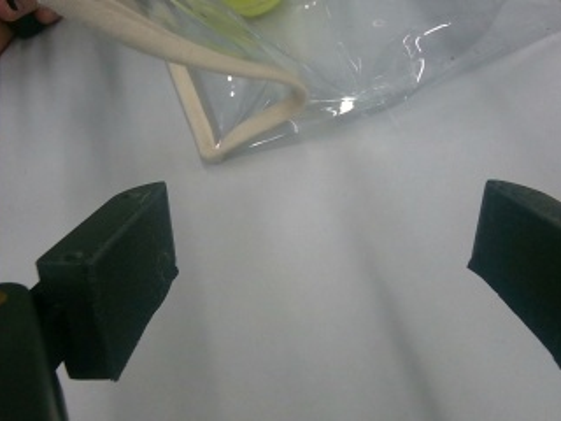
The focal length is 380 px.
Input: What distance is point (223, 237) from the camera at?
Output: It's roughly 20.2 cm from the lens.
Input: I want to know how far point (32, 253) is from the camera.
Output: 22.4 cm.
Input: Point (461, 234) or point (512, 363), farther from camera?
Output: Point (461, 234), I'd say.
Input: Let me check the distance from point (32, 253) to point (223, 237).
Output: Around 11.5 cm, point to point.
